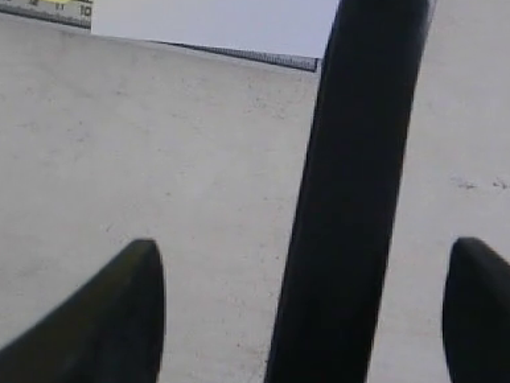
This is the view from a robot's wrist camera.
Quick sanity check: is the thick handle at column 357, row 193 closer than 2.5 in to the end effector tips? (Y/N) Y
